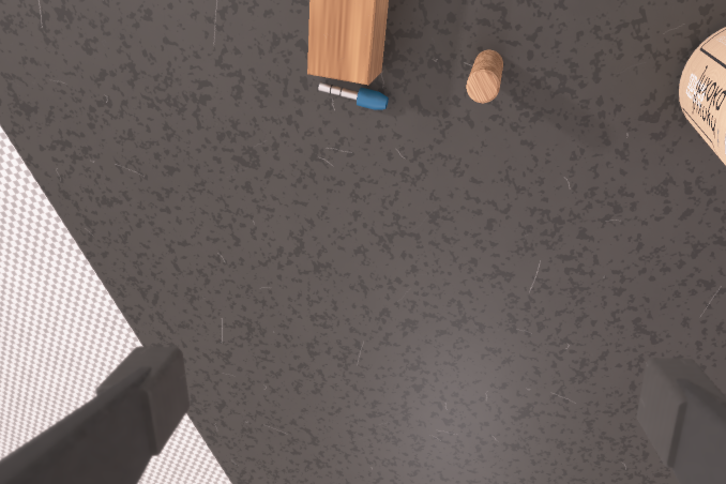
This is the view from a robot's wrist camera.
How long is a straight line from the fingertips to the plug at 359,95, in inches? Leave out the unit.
12.1
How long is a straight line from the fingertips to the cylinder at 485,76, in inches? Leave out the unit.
9.6
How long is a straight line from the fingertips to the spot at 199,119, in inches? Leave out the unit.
15.0
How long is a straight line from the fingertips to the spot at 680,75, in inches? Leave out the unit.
13.1
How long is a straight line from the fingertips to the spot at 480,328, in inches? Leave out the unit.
14.8
